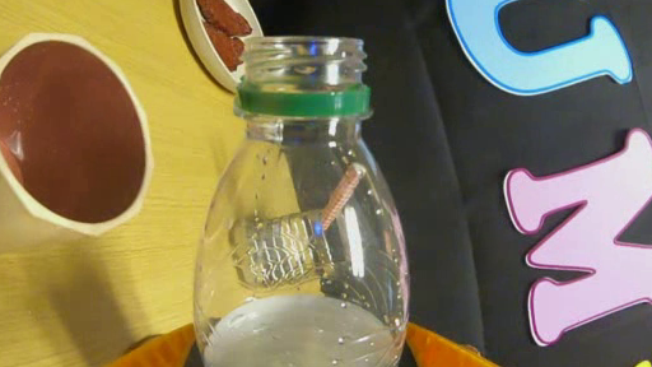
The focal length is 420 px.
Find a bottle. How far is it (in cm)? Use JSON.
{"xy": [302, 256], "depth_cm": 9.2}
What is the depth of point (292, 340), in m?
0.09
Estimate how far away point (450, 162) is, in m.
0.64
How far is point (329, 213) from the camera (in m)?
0.09
